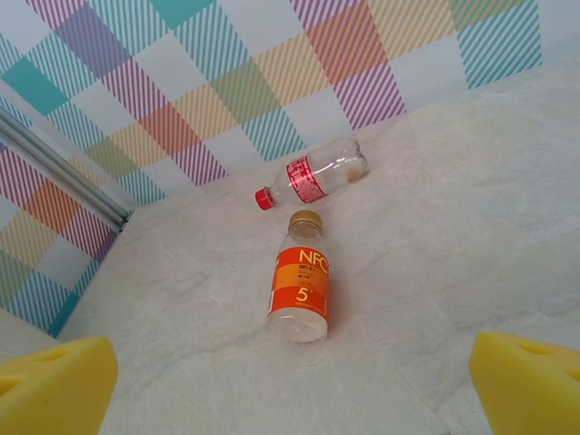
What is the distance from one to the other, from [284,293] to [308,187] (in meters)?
0.174

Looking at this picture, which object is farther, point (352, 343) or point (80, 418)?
point (352, 343)

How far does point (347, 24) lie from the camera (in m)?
0.468

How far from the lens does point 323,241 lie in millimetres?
410

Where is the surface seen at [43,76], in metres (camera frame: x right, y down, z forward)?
(-0.420, -0.247, 0.612)

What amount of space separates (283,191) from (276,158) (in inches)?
7.34

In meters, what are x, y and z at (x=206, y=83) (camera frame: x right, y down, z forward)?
(-0.128, -0.217, 0.570)

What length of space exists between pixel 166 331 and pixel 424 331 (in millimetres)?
338

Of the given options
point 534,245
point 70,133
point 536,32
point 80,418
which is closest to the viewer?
point 80,418

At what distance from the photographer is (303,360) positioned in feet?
1.148

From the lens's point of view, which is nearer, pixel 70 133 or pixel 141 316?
pixel 141 316

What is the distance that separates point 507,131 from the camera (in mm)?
404

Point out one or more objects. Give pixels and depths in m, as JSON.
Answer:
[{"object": "gold cap", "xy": [305, 217], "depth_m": 0.425}]

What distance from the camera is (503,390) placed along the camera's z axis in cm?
8.0

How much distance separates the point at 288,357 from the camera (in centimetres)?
36.0

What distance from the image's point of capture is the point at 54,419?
0.071 metres

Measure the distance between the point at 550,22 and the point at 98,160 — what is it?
2.598 feet

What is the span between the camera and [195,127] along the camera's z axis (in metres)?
0.638
